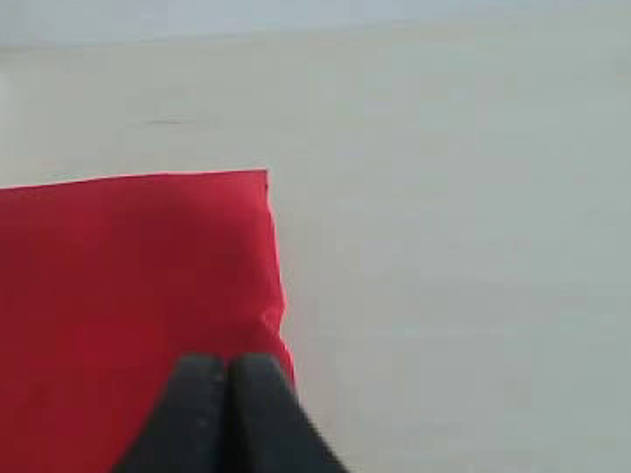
The spot at <37, 184> is at a depth of 49.9 centimeters.
Between the spot at <478, 397> and the spot at <271, 182>, the more distant from the lens is the spot at <271, 182>.
The spot at <273, 423> has a depth from the camera of 9.7 centimeters.
From where the picture was taken, the spot at <621, 154> is about 51.8 centimeters away.
The z-distance from the camera to the spot at <25, 463> is 32.6 centimeters.
The spot at <245, 437> has a depth from the camera of 9.4 centimeters.
